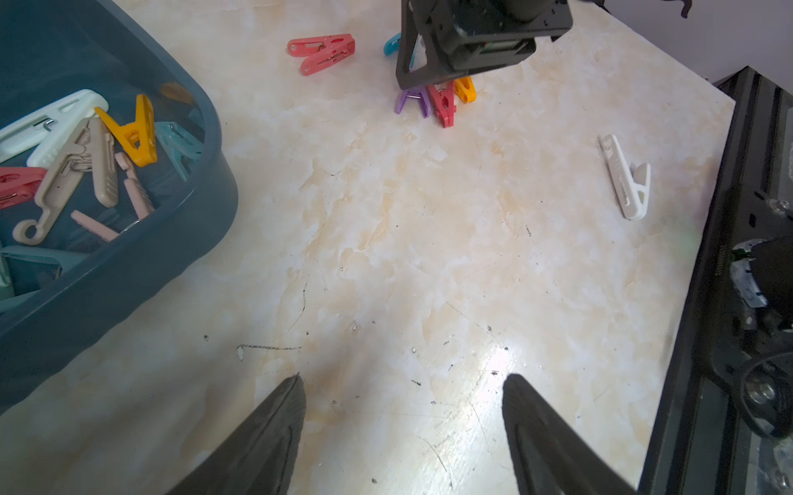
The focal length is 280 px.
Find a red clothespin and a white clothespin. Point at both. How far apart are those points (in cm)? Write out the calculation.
Red clothespin: at (326, 50), depth: about 23.4 cm
White clothespin: at (632, 184), depth: about 24.4 cm
Offset across the image: about 28.6 cm
Depth offset = 24.4 - 23.4 = 1.0 cm
Distance = sqrt(offset across the image^2 + depth offset^2) = sqrt(28.6^2 + 1.0^2) = 28.6 cm
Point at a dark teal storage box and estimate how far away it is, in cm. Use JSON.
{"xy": [72, 45], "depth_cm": 16.9}
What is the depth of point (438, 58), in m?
0.171
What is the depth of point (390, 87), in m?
0.250
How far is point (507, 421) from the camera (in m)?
0.093
